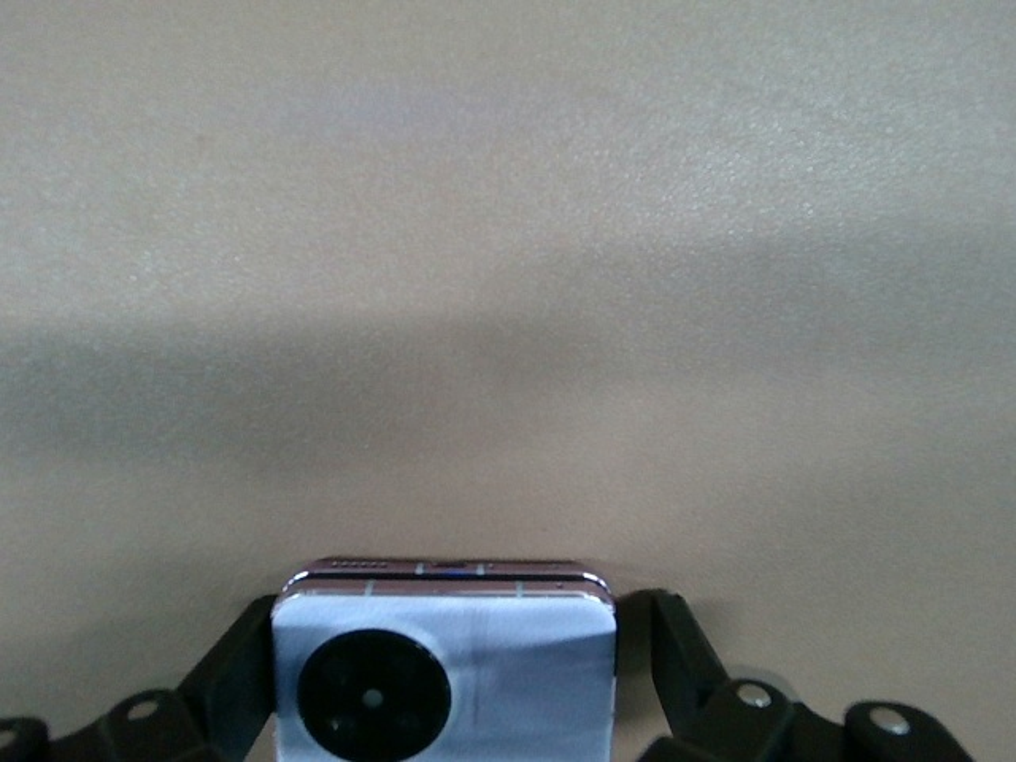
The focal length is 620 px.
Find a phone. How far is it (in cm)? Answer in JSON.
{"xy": [410, 659], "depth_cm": 12.4}
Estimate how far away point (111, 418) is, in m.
0.132
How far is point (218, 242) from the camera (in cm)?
12.7
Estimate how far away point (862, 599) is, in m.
0.143
